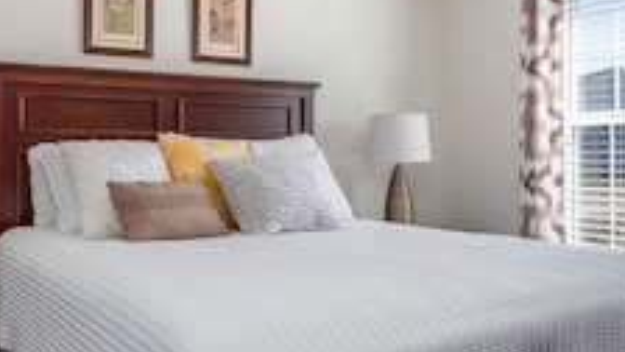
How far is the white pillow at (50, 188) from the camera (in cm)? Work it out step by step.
Endpoints: (43, 143), (59, 232)
Actual span ≈ 39.8 cm
Span in pixels = √((59 − 43)² + (232 − 143)²) = 90 px
Focal length ≈ 710 px
Distance = focal length × actual span ÷ span in pixels = 710 × 39.8 ÷ 90 = 314.0 cm
